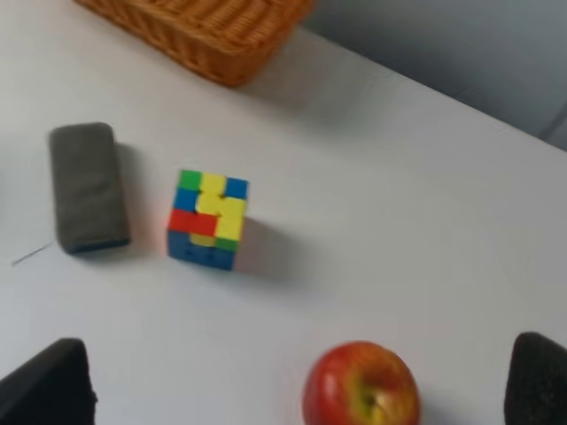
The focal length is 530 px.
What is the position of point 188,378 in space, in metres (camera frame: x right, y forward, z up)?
(-0.070, 0.401, -0.122)

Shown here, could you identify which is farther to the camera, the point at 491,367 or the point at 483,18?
the point at 483,18

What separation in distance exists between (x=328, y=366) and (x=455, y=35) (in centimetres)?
42.7

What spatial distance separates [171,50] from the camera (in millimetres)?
526

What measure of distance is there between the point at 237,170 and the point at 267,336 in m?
0.157

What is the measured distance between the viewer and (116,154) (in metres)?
0.461

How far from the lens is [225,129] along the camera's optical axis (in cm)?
51.4

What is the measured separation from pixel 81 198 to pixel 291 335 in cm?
20.1

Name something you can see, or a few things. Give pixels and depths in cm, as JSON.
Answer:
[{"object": "cube", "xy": [208, 219], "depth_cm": 40.0}, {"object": "block", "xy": [85, 186], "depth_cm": 43.5}]

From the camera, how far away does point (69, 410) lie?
0.102 metres

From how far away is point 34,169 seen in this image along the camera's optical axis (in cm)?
46.4

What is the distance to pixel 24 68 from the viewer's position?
51.1 cm

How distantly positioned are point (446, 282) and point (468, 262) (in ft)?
0.107

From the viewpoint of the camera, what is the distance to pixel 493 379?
17.29 inches

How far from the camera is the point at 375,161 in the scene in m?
0.525

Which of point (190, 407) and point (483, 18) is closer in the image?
point (190, 407)

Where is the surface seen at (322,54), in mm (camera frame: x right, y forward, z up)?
(44, 582, 175)

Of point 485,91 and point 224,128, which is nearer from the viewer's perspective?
point 224,128
